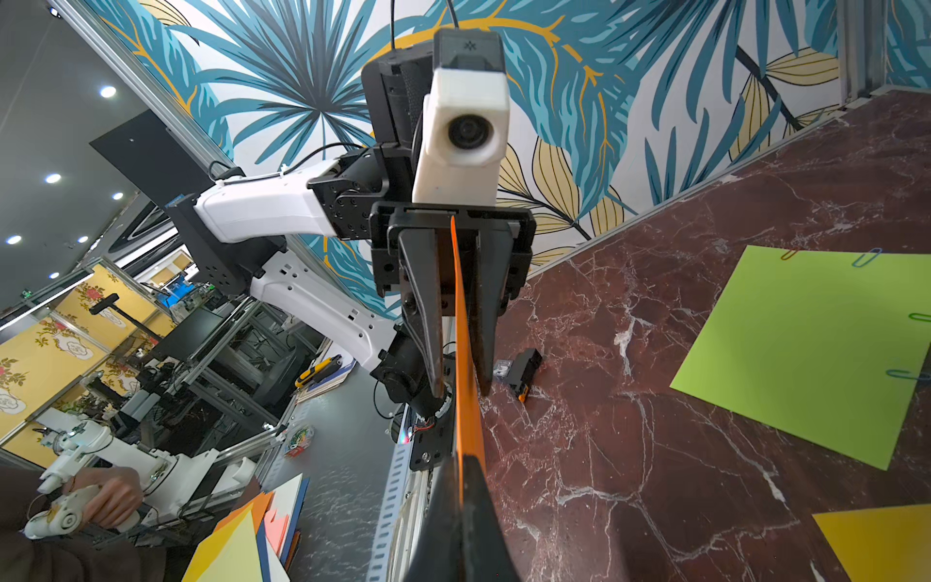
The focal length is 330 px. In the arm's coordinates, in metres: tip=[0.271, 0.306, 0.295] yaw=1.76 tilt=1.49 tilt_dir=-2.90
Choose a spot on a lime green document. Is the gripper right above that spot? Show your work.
Lime green document: pixel (810, 328)
Where the gripper would land: below the image
Error right in the image ≈ 0.238 m
Error up in the image ≈ 0.199 m
Image right, in the arm's axes = (cos(yaw), sin(yaw)) = (cos(1.76), sin(1.76)) = (-0.188, 0.982)
Image up, in the arm's axes = (-sin(yaw), cos(yaw)) = (-0.982, -0.188)
Move = error right × image right + error up × image up = 0.238 × (-0.188, 0.982) + 0.199 × (-0.982, -0.188) = (-0.240, 0.196) m
Goal = tip + move = (0.271, 0.306) + (-0.240, 0.196) = (0.031, 0.502) m
Length of the move = √((-0.240)² + 0.196²) = 0.310 m
Lined up (within 0.02 m)? 0.310 ≥ 0.02, so no
